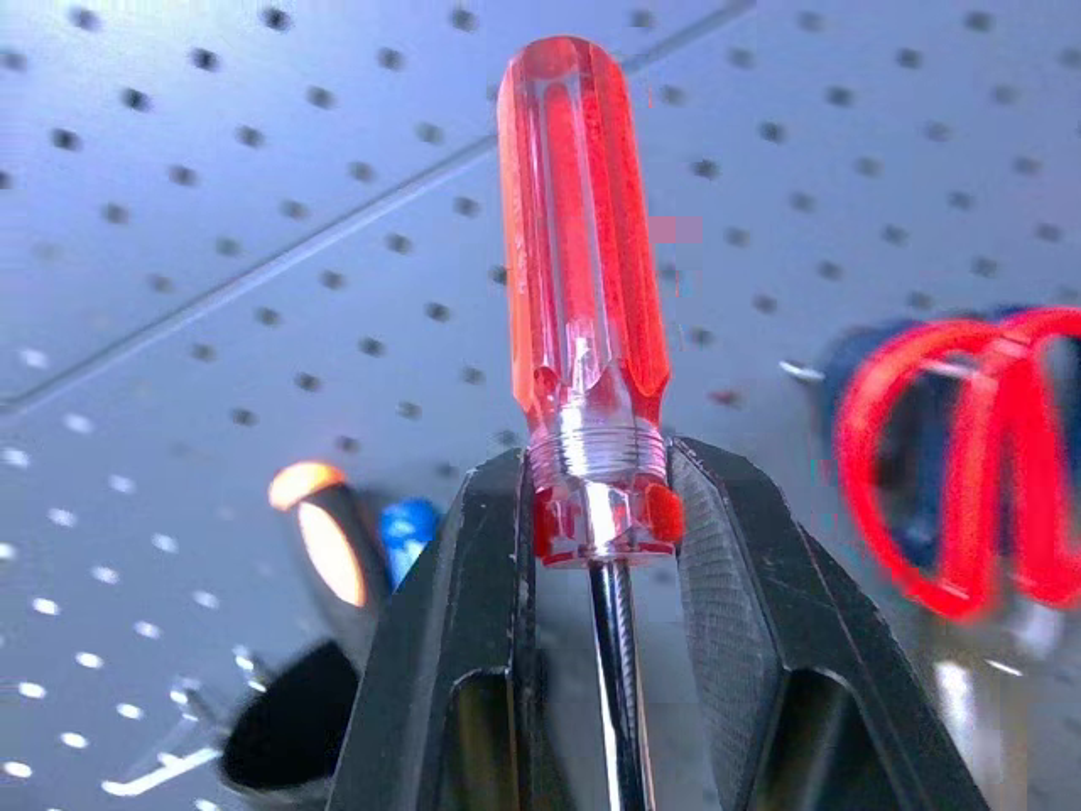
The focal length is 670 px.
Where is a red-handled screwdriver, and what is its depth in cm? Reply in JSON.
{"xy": [586, 328], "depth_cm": 10.1}
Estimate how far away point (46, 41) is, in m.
0.211
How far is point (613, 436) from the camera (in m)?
0.096
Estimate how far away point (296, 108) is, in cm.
21.9
